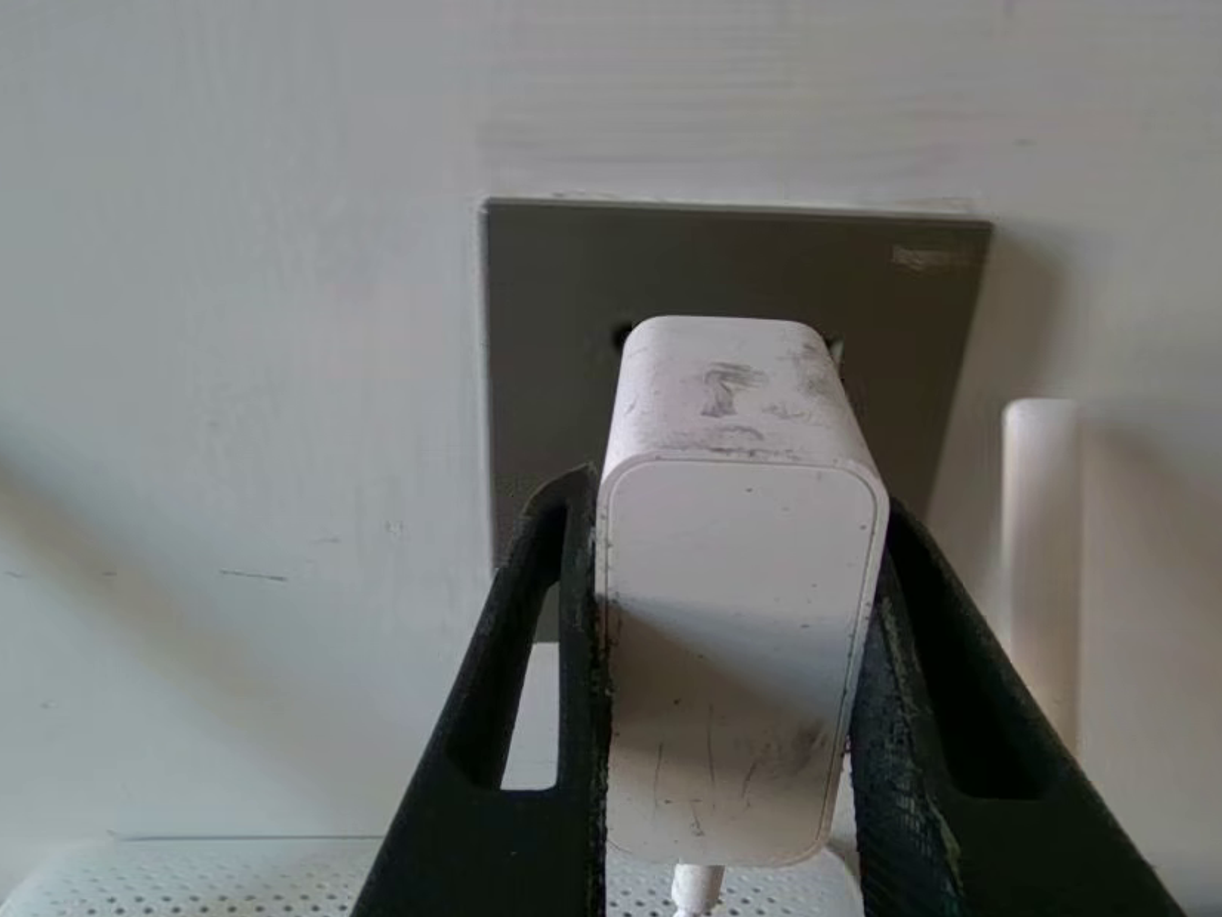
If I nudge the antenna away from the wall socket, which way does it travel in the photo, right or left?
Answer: right
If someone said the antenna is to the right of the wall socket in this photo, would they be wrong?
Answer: no
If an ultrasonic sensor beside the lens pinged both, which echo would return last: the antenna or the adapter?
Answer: the antenna
